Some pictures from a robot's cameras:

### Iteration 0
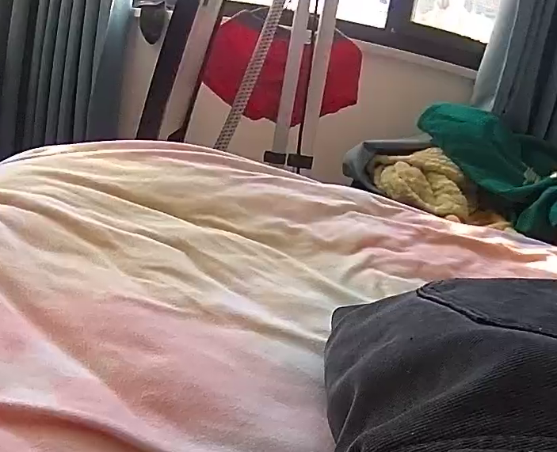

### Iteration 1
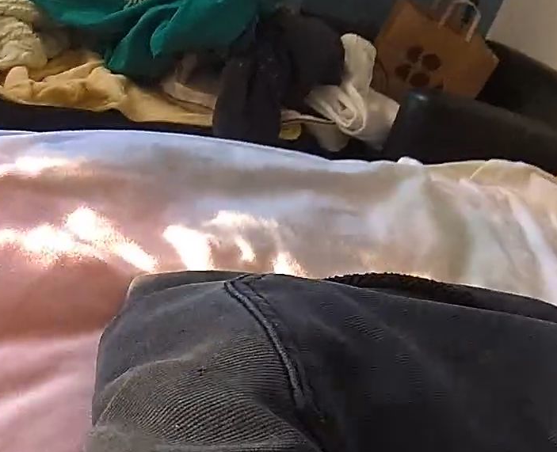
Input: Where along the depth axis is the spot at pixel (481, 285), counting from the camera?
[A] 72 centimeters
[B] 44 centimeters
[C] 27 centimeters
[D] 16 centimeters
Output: B
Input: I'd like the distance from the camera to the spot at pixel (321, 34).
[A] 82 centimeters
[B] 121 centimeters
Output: B
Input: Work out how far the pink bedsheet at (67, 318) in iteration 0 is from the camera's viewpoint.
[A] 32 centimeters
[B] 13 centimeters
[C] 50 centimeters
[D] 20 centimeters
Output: A
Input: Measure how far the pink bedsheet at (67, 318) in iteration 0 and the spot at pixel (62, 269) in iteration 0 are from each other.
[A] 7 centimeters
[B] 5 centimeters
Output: A
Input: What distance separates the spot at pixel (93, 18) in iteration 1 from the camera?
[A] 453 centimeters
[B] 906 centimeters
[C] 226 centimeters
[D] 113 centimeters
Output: D
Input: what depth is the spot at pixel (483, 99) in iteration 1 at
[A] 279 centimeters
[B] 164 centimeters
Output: B
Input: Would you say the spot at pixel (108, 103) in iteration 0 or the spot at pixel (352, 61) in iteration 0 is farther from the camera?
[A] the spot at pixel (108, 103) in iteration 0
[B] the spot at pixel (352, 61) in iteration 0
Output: A
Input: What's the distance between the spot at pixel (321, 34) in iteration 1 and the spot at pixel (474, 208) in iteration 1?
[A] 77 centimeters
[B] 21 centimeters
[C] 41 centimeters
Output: A
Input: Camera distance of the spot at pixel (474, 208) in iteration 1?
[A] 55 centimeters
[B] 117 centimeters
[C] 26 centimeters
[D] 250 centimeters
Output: A
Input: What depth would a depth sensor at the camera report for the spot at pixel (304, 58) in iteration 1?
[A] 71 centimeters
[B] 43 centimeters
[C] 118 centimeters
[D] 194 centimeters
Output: C
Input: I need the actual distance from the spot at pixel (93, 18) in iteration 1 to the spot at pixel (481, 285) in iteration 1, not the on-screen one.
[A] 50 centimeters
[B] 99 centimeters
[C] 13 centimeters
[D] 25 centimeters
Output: B
